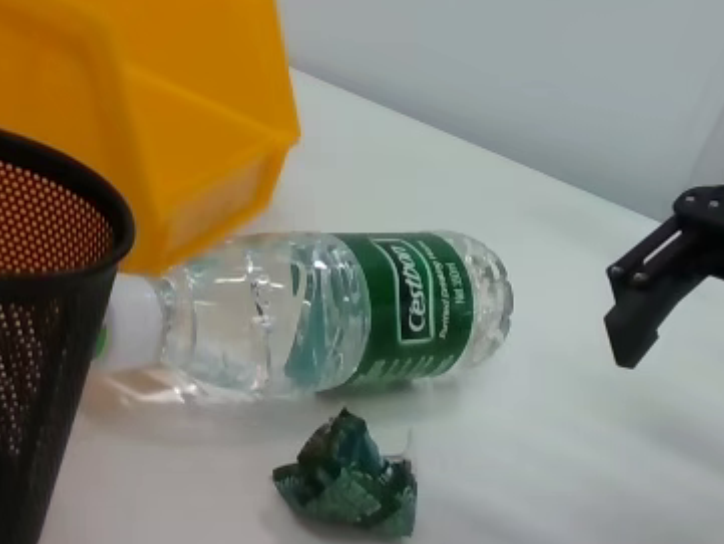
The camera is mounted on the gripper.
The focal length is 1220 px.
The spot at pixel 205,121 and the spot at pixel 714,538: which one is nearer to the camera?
The spot at pixel 714,538.
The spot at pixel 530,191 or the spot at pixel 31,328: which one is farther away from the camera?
The spot at pixel 530,191.
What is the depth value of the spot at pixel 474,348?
48.4 cm.
